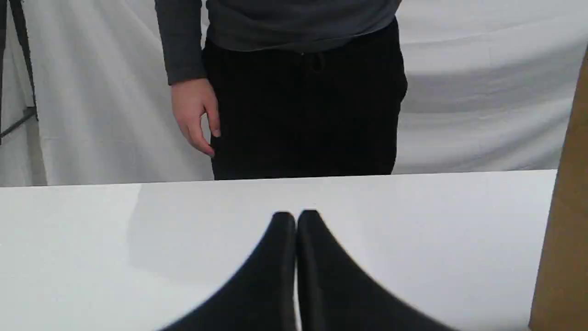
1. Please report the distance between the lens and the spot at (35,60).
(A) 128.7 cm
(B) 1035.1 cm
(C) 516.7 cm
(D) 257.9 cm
(A) 128.7 cm
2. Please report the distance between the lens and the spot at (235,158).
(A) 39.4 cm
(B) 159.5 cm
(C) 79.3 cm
(C) 79.3 cm
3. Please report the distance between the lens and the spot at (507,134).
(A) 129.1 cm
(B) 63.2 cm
(A) 129.1 cm
